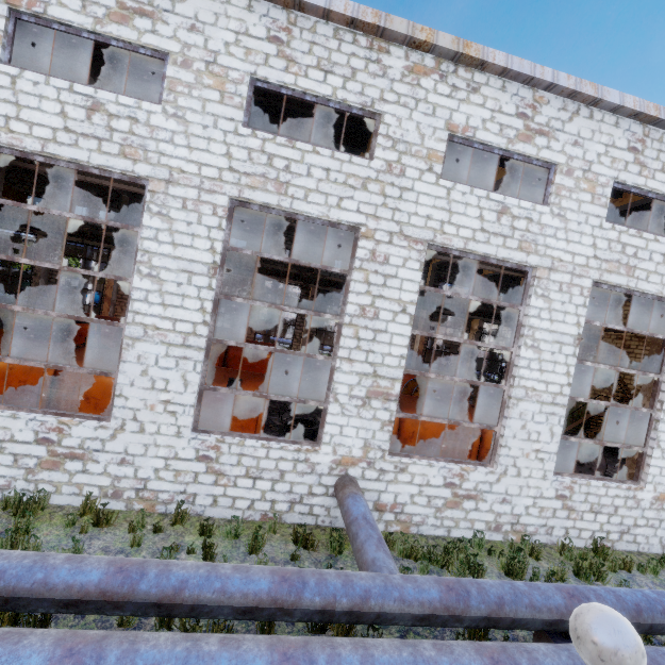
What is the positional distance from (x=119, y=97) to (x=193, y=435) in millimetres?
7031

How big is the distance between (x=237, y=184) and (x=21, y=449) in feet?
22.9

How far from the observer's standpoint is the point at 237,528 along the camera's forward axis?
694cm

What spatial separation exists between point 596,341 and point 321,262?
25.0 meters

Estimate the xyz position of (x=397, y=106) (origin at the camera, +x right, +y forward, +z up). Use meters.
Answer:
(1.44, 7.60, 5.03)

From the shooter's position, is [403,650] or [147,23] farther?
[147,23]

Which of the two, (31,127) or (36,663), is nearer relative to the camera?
(36,663)

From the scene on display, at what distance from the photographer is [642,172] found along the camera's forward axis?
342 inches

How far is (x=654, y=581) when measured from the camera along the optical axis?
8204mm

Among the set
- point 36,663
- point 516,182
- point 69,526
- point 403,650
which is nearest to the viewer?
point 36,663

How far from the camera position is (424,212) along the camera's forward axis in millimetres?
7850

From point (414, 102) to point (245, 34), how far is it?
12.6 ft

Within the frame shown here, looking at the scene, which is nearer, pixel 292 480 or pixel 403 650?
pixel 403 650

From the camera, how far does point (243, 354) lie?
20.9m

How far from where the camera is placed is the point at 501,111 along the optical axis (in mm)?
7995

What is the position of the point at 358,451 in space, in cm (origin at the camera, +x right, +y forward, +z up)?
(59, 796, -278)

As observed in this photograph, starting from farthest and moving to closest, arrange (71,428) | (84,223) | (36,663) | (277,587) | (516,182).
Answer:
(84,223) > (516,182) > (71,428) > (277,587) > (36,663)

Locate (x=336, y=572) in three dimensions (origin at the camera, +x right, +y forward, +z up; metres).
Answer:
(0.05, 4.78, -3.37)

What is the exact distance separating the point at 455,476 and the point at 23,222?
28.4 meters

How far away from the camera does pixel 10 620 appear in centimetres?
450

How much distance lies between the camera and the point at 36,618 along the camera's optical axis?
4359 mm

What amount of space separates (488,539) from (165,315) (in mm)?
9452

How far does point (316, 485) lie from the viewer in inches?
309
